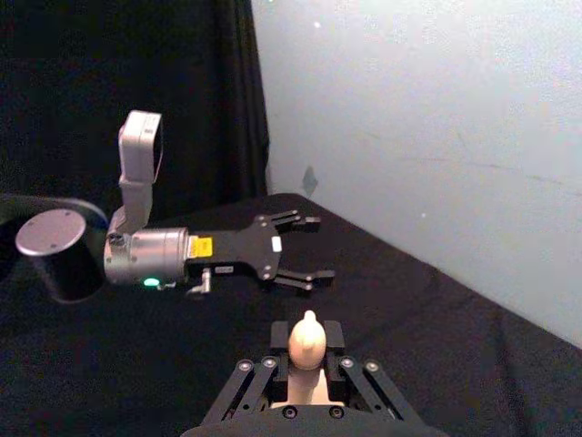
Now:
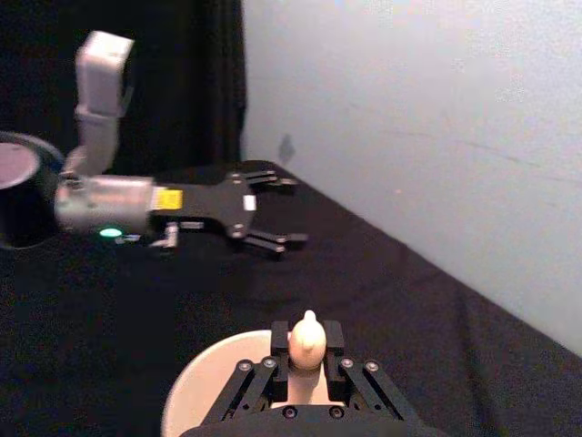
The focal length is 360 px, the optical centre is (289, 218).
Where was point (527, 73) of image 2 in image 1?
[538, 94]
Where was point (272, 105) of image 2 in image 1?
[293, 139]
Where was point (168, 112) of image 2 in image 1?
[196, 155]
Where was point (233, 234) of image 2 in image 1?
[263, 276]
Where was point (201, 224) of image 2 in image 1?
[232, 268]
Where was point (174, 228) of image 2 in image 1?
[207, 274]
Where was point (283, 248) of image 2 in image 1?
[312, 286]
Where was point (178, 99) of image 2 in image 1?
[205, 142]
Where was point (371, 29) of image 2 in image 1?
[381, 63]
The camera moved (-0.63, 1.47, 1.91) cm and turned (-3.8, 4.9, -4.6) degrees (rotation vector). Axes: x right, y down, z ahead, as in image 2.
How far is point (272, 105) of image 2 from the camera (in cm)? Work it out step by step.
Same point in image 1: (293, 139)
Lens distortion: small
Corrected for the turn = (293, 139) rotated by (3.8, -4.9, 4.6) degrees = (269, 113)
Disparity in y = 113 - 105 = 8 px, too small to triangulate
Depth by eye ~ 82.0 cm
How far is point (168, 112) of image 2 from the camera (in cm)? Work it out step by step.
Same point in image 1: (196, 155)
Lens distortion: small
Corrected for the turn = (196, 155) rotated by (3.8, -4.9, 4.6) degrees = (167, 119)
Disparity in y = 119 - 112 = 7 px, too small to triangulate
Depth by eye ~ 88.5 cm
